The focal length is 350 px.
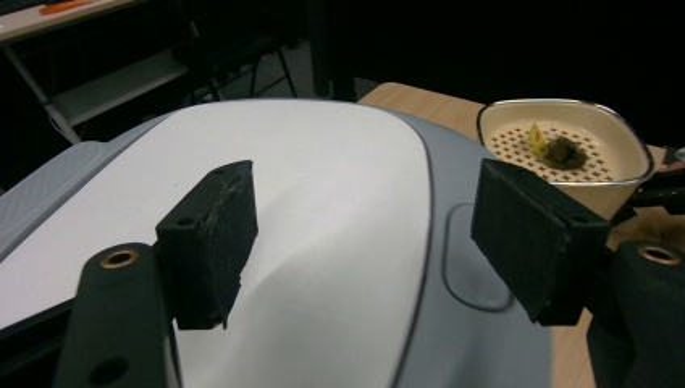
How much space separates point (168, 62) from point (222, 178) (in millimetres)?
2136

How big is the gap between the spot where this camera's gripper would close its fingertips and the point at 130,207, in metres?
0.106

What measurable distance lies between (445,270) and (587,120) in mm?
358

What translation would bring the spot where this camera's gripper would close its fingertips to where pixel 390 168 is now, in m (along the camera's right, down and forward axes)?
(0.010, -0.012, 0.033)

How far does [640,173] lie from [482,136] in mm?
133

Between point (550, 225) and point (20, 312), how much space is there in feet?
0.528

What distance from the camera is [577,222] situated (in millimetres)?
70

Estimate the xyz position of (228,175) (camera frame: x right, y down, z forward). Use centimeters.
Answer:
(-3.0, -0.5, 9.2)

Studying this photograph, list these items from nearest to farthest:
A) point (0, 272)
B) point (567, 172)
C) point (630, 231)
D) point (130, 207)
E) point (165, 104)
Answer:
point (0, 272)
point (130, 207)
point (567, 172)
point (630, 231)
point (165, 104)

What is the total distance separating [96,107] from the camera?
169.3 centimetres

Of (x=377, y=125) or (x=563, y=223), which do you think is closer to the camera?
(x=563, y=223)

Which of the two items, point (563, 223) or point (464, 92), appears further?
point (464, 92)

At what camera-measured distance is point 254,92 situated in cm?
213.5

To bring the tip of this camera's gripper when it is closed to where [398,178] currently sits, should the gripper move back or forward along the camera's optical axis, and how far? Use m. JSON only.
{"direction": "forward", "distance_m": 0.028}

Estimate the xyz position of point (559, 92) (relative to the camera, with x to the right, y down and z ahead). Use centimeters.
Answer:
(56.2, -26.3, 90.2)

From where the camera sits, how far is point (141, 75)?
5.963ft

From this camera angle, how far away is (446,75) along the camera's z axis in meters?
1.167

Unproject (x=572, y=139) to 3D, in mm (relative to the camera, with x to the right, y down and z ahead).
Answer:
(244, -58, 369)

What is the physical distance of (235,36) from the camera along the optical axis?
5.937 ft

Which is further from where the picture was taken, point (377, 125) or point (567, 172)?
point (567, 172)

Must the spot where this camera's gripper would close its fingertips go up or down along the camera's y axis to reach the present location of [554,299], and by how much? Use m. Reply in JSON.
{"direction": "down", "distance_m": 0.020}

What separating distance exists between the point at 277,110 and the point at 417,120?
2.92 inches

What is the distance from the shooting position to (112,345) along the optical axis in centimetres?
5.0

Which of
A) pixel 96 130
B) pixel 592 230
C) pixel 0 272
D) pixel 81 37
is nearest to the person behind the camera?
pixel 592 230

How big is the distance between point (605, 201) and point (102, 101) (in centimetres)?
204.8

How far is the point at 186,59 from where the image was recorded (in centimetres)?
173.8

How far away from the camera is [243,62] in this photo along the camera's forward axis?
1722mm
